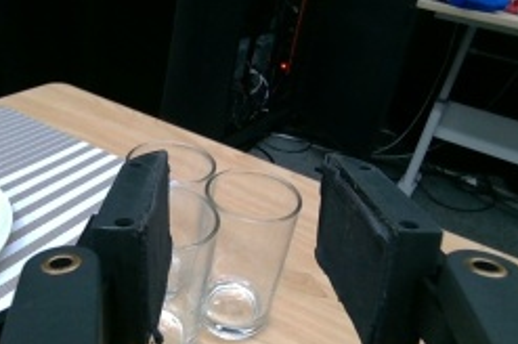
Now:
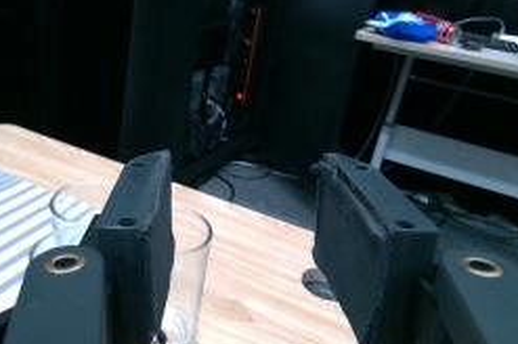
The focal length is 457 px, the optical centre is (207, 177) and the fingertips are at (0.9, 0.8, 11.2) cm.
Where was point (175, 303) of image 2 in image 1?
[246, 275]
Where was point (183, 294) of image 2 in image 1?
[254, 266]
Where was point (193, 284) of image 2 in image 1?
[269, 256]
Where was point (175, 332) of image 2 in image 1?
[249, 305]
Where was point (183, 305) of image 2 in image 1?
[254, 277]
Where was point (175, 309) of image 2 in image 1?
[248, 281]
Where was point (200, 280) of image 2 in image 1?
[279, 252]
